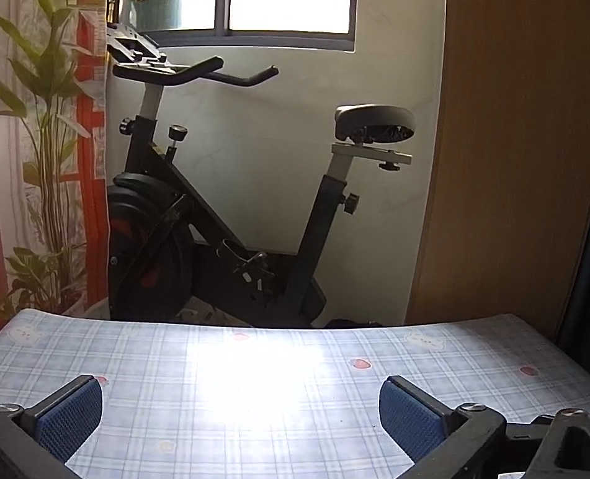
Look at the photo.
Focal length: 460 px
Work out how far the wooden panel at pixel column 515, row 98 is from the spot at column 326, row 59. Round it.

0.78 metres

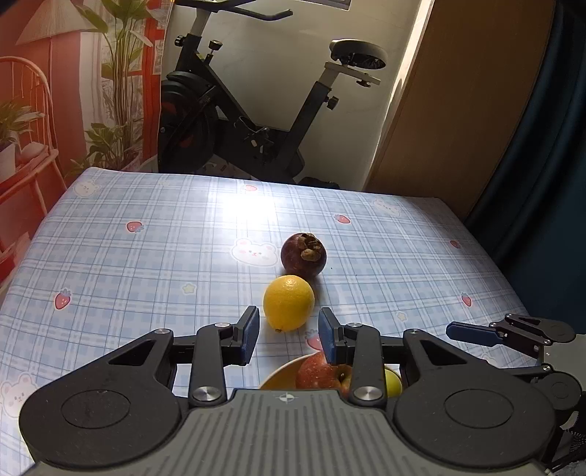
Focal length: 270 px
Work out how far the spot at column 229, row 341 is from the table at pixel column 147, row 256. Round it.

0.29 metres

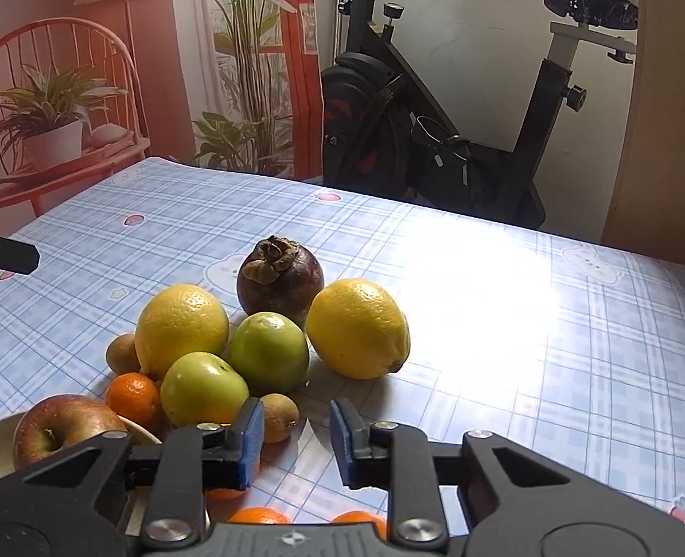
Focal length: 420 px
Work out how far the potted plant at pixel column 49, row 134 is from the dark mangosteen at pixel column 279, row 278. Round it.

0.81 metres

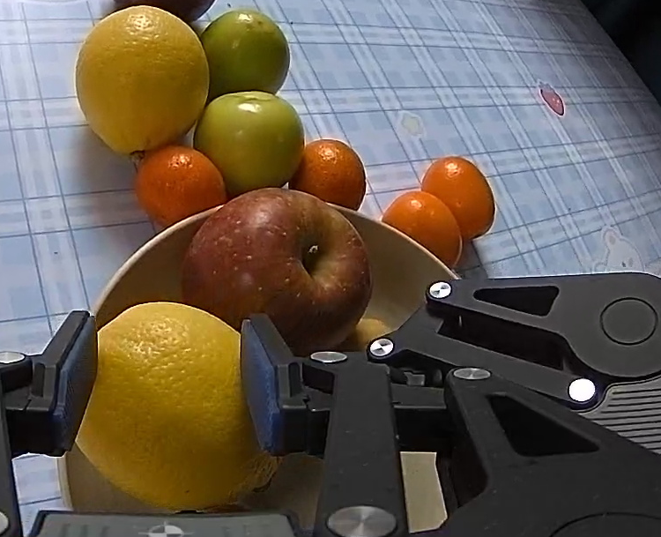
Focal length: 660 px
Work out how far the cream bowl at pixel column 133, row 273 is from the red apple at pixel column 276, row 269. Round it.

0.05 metres

